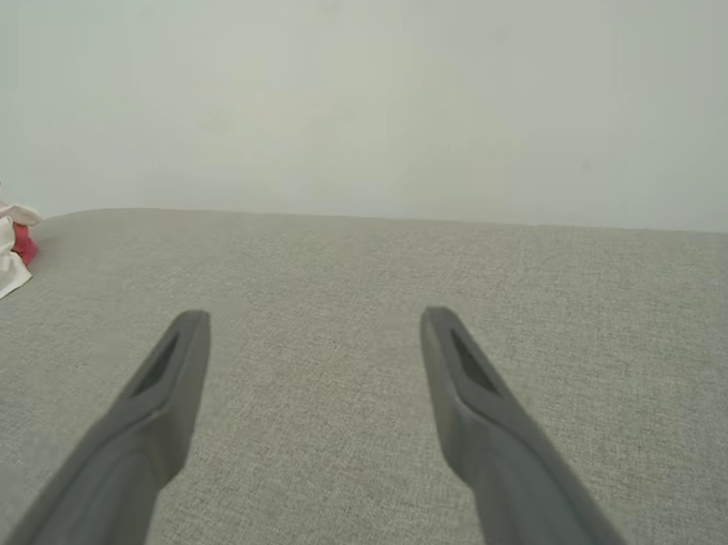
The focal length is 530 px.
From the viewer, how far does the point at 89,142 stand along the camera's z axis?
2.477ft

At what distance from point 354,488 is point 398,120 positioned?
44.8cm

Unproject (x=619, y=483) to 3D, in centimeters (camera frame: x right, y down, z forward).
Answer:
(8.9, 7.4, 18.2)

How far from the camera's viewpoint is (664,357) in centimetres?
23.4

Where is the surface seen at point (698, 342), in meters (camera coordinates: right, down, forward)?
(0.149, 0.031, 0.239)

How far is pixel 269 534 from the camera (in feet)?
0.60

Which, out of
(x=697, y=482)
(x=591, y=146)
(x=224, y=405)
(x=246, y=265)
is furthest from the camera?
(x=591, y=146)

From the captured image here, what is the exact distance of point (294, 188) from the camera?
0.66 metres

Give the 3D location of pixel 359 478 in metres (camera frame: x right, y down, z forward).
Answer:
(-0.001, 0.080, 0.199)

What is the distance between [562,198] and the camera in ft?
1.78

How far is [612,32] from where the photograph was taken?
18.40 inches

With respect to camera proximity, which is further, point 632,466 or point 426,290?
point 426,290

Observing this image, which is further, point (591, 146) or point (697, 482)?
point (591, 146)

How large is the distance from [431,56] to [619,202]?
0.23 metres

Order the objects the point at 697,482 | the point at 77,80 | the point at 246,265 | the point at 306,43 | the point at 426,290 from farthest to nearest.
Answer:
the point at 77,80 → the point at 306,43 → the point at 246,265 → the point at 426,290 → the point at 697,482

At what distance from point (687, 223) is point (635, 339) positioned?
0.33 m

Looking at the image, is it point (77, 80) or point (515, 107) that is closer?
point (515, 107)

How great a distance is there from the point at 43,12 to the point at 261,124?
34.2 cm

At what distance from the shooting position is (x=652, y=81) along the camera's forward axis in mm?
472

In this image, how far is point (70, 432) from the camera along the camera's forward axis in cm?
24.3

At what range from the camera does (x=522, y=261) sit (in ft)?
1.07

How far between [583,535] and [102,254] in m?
0.45

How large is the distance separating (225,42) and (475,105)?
290 millimetres
